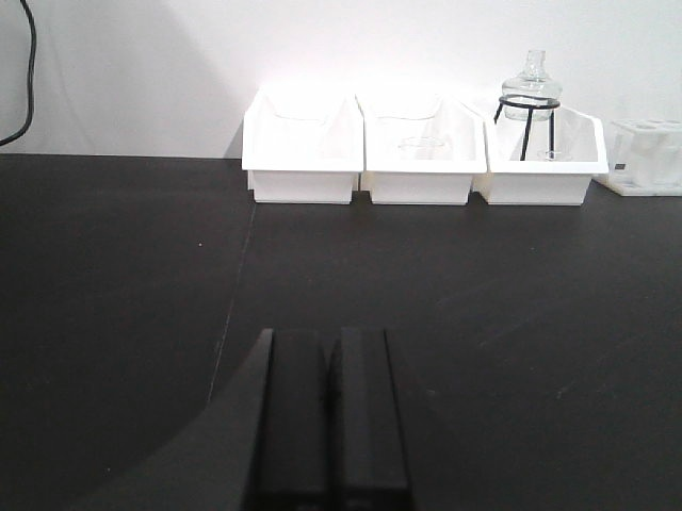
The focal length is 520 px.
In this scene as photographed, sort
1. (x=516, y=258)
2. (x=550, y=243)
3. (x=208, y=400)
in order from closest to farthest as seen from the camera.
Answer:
(x=208, y=400) < (x=516, y=258) < (x=550, y=243)

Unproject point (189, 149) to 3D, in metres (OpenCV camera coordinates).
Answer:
(-0.228, -0.136, 0.868)

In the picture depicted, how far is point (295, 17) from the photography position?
0.788 m

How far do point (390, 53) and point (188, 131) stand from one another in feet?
1.129

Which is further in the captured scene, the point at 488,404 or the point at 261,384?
the point at 488,404

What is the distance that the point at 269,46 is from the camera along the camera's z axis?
0.804 m

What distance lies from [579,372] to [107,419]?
33.2 cm

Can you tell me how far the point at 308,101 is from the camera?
2.768 feet

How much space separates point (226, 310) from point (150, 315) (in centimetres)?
6.2

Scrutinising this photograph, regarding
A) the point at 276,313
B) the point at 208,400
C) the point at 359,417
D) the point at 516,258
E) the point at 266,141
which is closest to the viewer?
the point at 359,417

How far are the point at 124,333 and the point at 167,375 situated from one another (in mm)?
68

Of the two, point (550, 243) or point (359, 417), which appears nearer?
point (359, 417)

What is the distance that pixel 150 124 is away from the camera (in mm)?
847

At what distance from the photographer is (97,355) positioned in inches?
15.60

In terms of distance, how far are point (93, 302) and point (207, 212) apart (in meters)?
0.221

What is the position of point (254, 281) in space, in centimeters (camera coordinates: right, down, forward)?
(-7.1, 4.7, 50.5)

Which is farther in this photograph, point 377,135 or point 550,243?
point 377,135

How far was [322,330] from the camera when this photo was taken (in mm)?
434

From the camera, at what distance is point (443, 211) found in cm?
68.3

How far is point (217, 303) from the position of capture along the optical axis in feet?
1.528

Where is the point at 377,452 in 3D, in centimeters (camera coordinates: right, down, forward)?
(0.7, 3.2, 7.6)

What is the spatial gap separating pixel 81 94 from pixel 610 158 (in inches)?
32.74

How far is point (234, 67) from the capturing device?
0.816 meters
